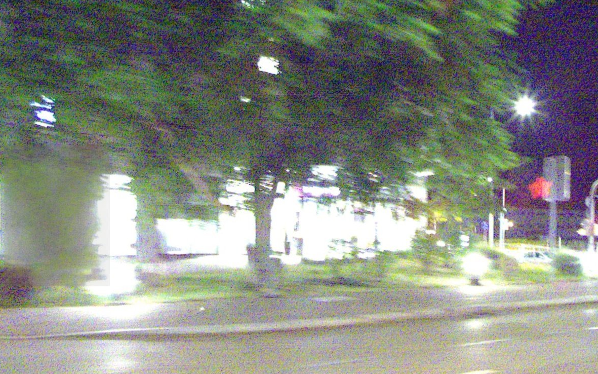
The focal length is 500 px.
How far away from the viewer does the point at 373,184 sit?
11.7 metres

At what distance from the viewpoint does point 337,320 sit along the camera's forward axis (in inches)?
318

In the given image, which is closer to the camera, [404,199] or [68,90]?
[68,90]

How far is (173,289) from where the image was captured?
10.4 meters

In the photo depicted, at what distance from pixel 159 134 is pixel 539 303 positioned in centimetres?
943

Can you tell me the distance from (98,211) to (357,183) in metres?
13.8

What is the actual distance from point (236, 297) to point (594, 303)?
24.7 feet

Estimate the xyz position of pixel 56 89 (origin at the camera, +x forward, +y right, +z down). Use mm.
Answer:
(8006, -3745, -1433)

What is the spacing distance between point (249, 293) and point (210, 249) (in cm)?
1319

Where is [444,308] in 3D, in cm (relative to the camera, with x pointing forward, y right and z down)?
(945, 283, 226)

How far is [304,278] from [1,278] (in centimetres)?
661

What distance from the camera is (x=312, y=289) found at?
10.5 meters

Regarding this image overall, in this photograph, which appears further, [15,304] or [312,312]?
[15,304]

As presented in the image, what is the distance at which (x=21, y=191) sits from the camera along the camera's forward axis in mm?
20496

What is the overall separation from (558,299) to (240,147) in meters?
7.76

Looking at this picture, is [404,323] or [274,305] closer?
[404,323]

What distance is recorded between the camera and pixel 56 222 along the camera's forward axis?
20574 mm

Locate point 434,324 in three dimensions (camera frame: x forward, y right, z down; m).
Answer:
(7.73, 2.17, 2.10)

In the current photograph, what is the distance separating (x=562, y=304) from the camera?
1011 cm

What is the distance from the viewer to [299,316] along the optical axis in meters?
8.01

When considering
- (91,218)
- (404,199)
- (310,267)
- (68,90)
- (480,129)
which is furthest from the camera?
(91,218)

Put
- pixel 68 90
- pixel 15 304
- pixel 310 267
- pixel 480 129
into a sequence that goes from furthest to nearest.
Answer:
pixel 310 267 > pixel 480 129 > pixel 15 304 > pixel 68 90

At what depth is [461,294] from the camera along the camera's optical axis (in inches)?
417
